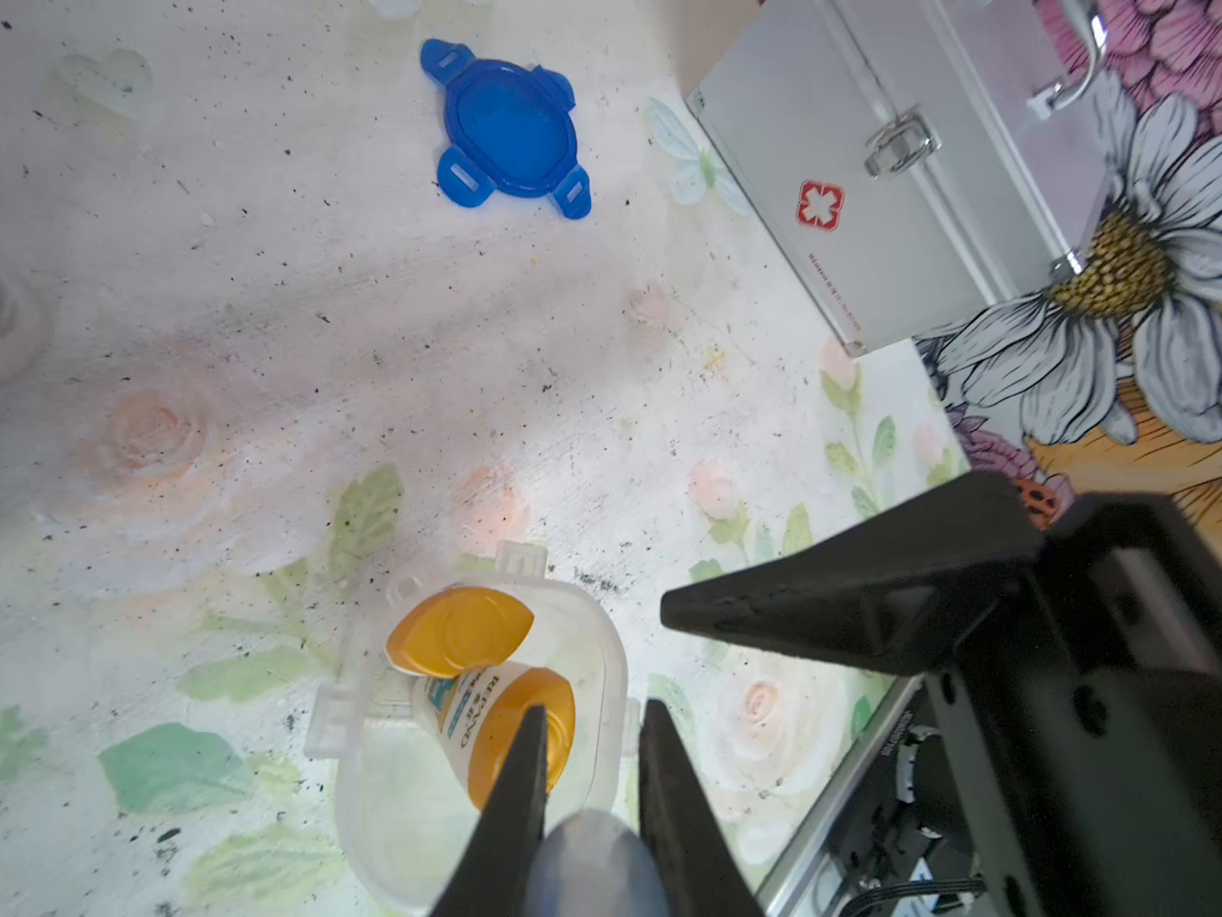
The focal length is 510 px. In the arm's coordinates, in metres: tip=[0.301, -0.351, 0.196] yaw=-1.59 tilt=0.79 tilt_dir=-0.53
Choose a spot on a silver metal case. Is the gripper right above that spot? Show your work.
Silver metal case: pixel (883, 199)
Where the gripper would land: (600, 735)
Gap right in the image ~ 0.282 m
Gap up in the image ~ 0.263 m
Image right, in the arm's axes = (cos(yaw), sin(yaw)) = (cos(-1.59), sin(-1.59)) = (-0.019, -1.000)
Image up, in the arm's axes = (-sin(yaw), cos(yaw)) = (1.000, -0.019)
Move = gap right * image right + gap up * image up = 0.282 * (-0.019, -1.000) + 0.263 * (1.000, -0.019) = (0.258, -0.287) m
Target = tip + move = (0.301, -0.351) + (0.258, -0.287) = (0.559, -0.638) m
Distance to move = sqrt(0.258**2 + (-0.287)**2) = 0.386 m
Lined up (within 0.02 m)? 0.386 >= 0.02, so no
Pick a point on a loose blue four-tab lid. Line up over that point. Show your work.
Loose blue four-tab lid: pixel (505, 130)
Where the gripper would land: (600, 735)
Gap right in the image ~ 0.028 m (as if seen from straight overhead; perspective puts the point's pixel left of the landing spot)
Gap up in the image ~ 0.280 m
Image right, in the arm's axes = (cos(yaw), sin(yaw)) = (cos(-1.59), sin(-1.59)) = (-0.019, -1.000)
Image up, in the arm's axes = (-sin(yaw), cos(yaw)) = (1.000, -0.019)
Move = gap right * image right + gap up * image up = 0.028 * (-0.019, -1.000) + 0.280 * (1.000, -0.019) = (0.279, -0.033) m
Target = tip + move = (0.301, -0.351) + (0.279, -0.033) = (0.580, -0.384) m
Distance to move = sqrt(0.279**2 + (-0.033)**2) = 0.281 m
Lined up already (within 0.02 m)? 0.281 >= 0.02, so no
